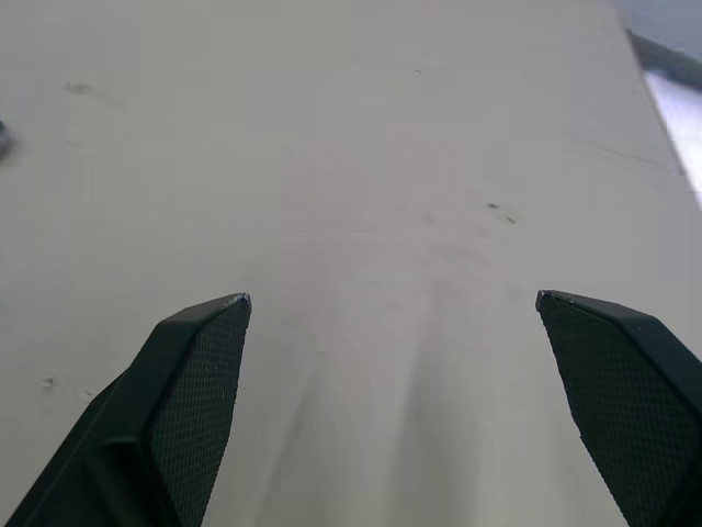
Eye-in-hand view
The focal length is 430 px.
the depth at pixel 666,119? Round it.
That's 38 cm.
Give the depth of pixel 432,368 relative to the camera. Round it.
The depth is 16 cm.
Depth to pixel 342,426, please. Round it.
I'd estimate 14 cm.
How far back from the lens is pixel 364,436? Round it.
It's roughly 14 cm from the lens.
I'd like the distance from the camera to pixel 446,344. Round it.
Maybe 17 cm.
